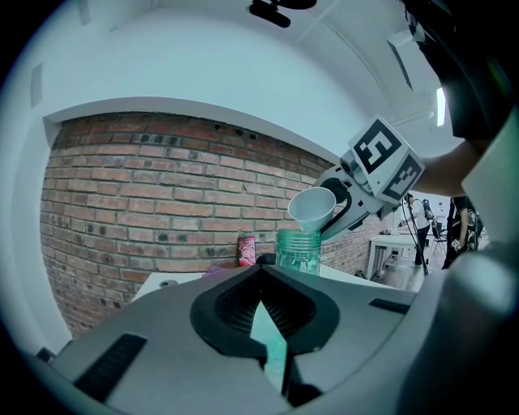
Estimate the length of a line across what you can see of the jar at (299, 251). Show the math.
Physical span ≈ 5.8 cm
Edges: (276, 250), (319, 253)
Span in the image = sqrt((319 - 276)^2 + (253 - 250)^2) = 43 px
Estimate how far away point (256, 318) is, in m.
0.246
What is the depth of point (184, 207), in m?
0.457
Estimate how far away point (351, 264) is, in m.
1.010
